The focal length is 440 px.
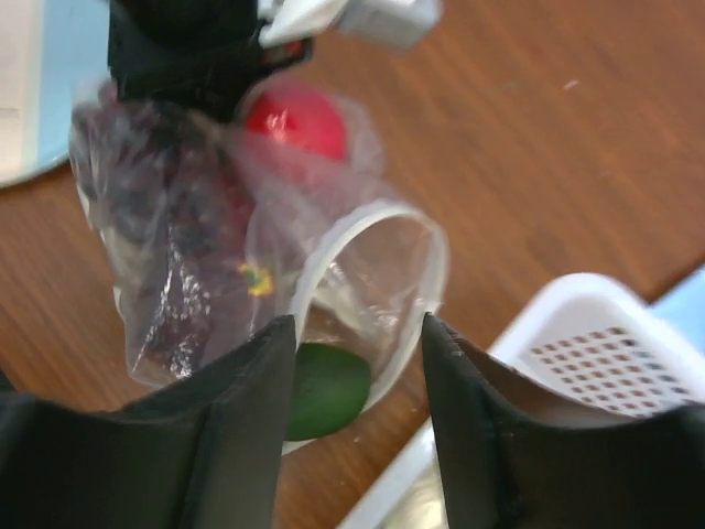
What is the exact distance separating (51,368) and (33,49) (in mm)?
230

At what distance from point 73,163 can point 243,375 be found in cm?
24.2

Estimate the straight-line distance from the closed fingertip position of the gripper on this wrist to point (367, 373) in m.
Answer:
0.137

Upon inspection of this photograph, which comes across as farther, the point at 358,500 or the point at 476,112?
the point at 476,112

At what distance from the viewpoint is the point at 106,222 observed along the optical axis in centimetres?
23.7

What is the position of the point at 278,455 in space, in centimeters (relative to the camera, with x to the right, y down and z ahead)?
(-2.2, 4.9, 11.4)

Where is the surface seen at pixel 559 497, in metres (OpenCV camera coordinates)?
(0.024, 0.028, 0.052)

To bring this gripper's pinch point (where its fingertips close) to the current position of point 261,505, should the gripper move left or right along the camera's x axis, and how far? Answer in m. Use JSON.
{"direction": "left", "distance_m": 0.021}

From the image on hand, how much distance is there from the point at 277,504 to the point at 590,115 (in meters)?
0.411

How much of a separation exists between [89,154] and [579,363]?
33.6 centimetres

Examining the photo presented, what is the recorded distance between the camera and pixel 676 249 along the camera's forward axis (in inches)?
14.88

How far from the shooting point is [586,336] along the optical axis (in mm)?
276

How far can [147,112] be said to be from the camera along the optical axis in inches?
9.48

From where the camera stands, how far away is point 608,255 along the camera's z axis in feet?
1.202

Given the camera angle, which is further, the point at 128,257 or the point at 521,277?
the point at 521,277

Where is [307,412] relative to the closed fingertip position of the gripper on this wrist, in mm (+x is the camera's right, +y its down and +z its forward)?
(-30, 65, 105)

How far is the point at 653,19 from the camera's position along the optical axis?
0.418 metres

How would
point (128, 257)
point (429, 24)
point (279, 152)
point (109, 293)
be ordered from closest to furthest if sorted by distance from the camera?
1. point (429, 24)
2. point (128, 257)
3. point (279, 152)
4. point (109, 293)

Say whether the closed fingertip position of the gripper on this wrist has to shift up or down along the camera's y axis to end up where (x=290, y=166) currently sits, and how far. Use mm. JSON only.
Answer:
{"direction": "up", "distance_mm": 83}

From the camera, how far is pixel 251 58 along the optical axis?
194mm

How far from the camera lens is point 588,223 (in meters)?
0.369

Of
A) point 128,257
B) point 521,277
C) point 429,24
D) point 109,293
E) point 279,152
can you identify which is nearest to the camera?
point 429,24

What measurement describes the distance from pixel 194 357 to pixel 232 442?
0.165 m

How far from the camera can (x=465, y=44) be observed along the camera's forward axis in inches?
14.95

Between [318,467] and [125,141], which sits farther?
[318,467]

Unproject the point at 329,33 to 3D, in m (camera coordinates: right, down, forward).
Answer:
(-0.026, -0.199, 0.361)

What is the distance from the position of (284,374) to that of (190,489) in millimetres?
64
